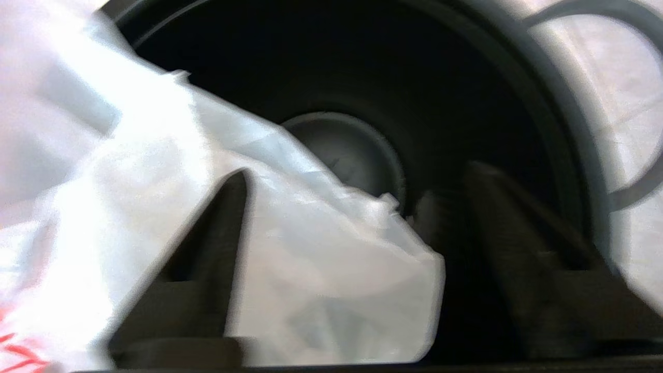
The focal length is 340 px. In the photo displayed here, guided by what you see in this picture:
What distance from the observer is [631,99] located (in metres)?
0.344

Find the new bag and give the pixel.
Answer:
(311,259)

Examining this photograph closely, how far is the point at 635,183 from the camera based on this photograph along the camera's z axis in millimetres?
356

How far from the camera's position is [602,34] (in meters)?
0.342

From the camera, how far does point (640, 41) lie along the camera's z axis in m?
0.336

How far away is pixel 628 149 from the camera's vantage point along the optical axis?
35.2 centimetres

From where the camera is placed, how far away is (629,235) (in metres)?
0.369

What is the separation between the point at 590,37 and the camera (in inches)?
13.54

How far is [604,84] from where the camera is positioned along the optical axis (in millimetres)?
347
